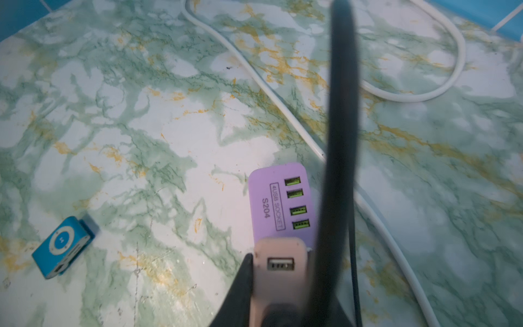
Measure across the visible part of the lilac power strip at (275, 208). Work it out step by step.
Real span ≈ 4.6 cm
Edge pixels: (251, 212), (312, 204)
Span in the image = √((312 − 251)² + (212 − 204)²) = 62 px
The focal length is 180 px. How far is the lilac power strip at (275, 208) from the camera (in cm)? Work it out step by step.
Depth = focal length × real span / span in the image = 180 × 4.6 / 62 = 13.4 cm
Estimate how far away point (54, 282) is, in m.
0.16
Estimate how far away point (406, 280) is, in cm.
14.7
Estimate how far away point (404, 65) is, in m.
0.22
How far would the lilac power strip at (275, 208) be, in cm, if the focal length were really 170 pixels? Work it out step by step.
Depth = focal length × real span / span in the image = 170 × 4.6 / 62 = 12.6 cm
